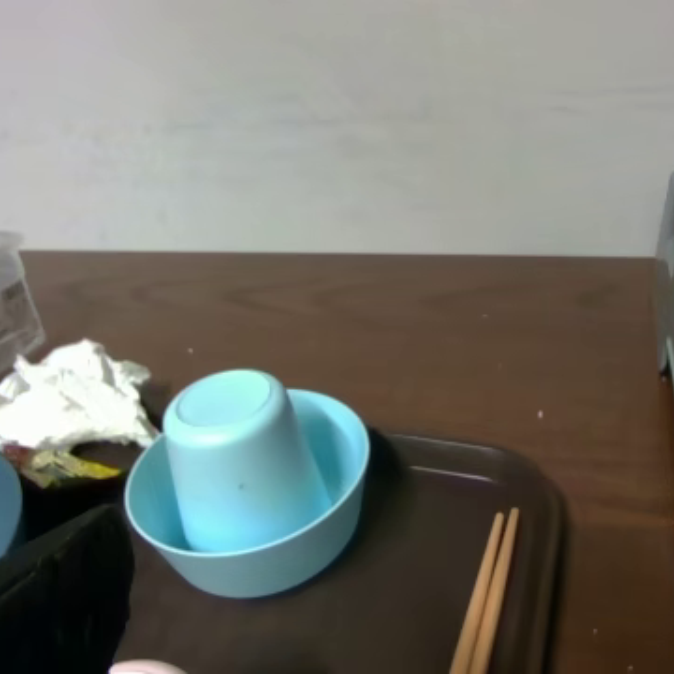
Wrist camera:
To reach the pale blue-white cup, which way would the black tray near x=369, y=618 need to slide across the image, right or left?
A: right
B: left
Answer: B
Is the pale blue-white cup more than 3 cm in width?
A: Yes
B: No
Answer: A
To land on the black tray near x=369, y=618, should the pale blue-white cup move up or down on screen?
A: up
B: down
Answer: B
